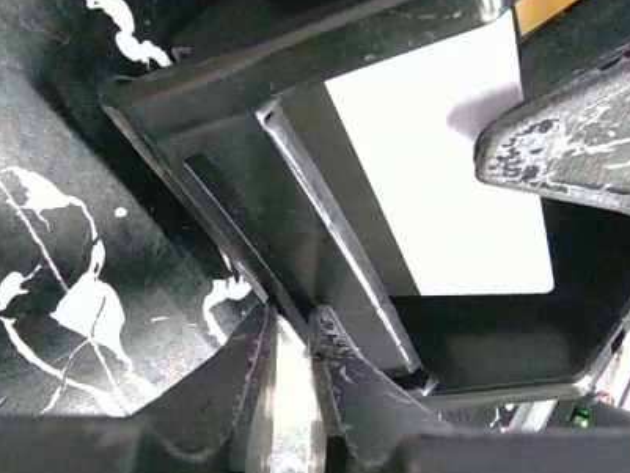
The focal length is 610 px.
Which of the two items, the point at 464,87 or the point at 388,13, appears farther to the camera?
the point at 464,87

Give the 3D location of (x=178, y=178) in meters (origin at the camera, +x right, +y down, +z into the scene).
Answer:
(-0.026, -0.011, 0.115)

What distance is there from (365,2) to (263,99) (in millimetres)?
23

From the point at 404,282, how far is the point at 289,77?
0.068m

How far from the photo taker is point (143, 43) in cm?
13.3

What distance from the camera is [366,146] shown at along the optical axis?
11.9 cm

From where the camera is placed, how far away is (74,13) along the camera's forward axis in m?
0.120

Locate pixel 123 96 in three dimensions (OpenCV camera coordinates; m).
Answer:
(-0.033, -0.024, 0.104)

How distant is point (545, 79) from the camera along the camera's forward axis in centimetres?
12.8

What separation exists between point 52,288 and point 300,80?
7.1 centimetres

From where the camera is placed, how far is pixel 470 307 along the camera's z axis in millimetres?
170

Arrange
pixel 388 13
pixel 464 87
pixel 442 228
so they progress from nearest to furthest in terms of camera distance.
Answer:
pixel 388 13 < pixel 464 87 < pixel 442 228

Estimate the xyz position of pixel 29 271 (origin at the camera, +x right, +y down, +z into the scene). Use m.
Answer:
(-0.058, 0.007, 0.122)

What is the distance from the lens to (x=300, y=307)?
14.6 centimetres

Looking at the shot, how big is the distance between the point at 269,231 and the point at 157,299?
3.9 cm

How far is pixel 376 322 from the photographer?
149mm

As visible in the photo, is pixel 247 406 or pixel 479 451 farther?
pixel 247 406

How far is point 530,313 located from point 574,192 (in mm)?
57

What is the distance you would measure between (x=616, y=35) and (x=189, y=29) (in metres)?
0.090

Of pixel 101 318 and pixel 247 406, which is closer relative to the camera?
pixel 247 406

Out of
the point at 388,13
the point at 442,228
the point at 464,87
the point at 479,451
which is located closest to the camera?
the point at 479,451

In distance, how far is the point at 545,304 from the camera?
0.165 m

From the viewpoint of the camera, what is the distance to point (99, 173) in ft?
0.428
